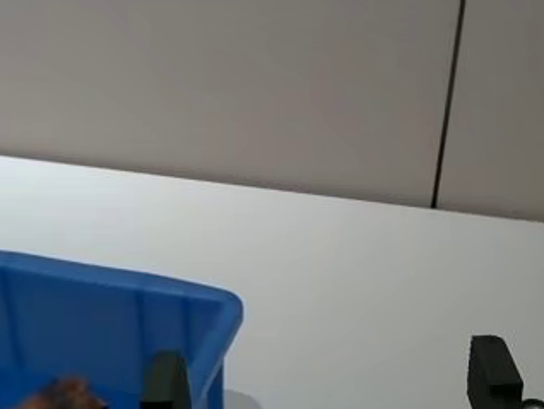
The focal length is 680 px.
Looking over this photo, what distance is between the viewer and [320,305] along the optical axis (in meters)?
0.435

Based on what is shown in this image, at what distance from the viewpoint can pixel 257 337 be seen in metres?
0.406

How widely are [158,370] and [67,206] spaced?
15.88 inches

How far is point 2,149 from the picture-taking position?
0.636 meters

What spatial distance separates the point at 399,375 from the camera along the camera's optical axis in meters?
0.378

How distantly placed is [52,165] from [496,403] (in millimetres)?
523

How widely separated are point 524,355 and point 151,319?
218 millimetres

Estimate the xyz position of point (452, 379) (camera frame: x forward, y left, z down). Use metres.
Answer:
(0.375, -0.102, 0.098)

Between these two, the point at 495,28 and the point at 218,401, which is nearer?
the point at 218,401

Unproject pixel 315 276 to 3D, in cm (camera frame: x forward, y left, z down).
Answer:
(46.3, -3.0, 4.9)

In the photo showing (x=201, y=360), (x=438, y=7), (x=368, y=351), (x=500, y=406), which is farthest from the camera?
(x=438, y=7)

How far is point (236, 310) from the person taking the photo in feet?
1.028

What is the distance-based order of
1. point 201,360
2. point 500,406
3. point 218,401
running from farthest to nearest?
point 218,401 > point 201,360 > point 500,406

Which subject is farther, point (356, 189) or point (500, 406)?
point (356, 189)

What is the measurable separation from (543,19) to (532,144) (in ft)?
0.316

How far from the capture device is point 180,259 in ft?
1.579

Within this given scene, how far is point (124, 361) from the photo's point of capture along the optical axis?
35.3 cm

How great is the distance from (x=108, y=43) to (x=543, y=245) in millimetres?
382

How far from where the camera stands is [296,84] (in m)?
0.537

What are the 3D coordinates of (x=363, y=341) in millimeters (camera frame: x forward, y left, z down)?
(403, -55, 82)

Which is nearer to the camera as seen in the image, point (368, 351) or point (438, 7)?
point (368, 351)

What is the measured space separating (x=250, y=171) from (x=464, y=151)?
0.181 meters

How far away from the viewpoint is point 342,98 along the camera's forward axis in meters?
0.532
